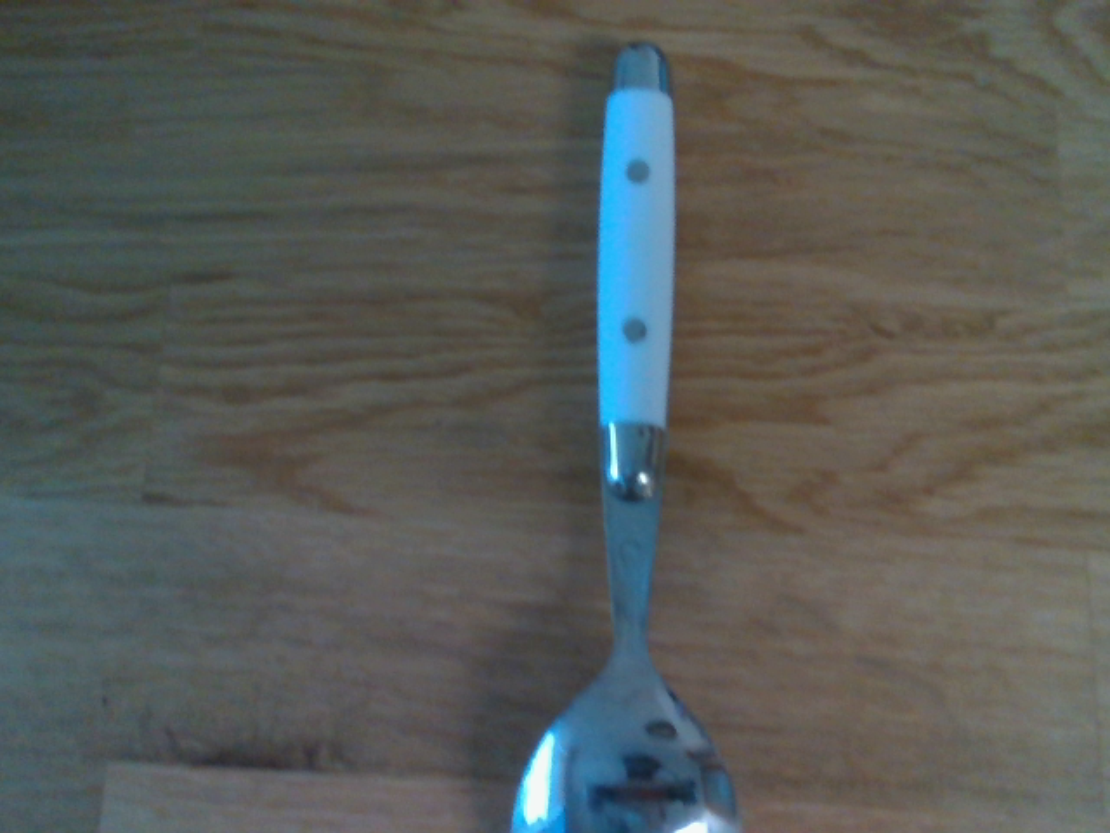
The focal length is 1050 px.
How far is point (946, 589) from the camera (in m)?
0.215
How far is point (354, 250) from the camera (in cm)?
23.4
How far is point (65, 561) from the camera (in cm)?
21.8
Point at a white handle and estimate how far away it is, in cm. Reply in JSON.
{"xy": [637, 157], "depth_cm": 22.0}
